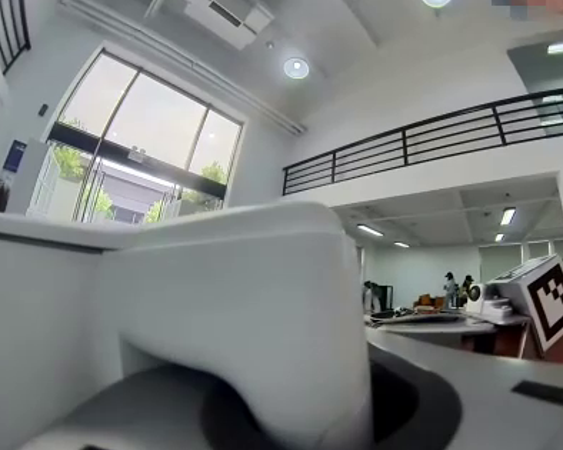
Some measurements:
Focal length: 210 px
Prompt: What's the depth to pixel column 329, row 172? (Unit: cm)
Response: Its depth is about 365 centimeters.

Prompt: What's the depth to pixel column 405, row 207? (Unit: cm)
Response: Its depth is about 293 centimeters.

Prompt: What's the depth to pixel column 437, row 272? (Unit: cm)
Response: Its depth is about 429 centimeters.

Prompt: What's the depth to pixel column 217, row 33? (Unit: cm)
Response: Its depth is about 270 centimeters.

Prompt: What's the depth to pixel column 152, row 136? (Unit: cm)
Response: Its depth is about 316 centimeters.

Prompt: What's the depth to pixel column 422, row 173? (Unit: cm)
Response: Its depth is about 241 centimeters.

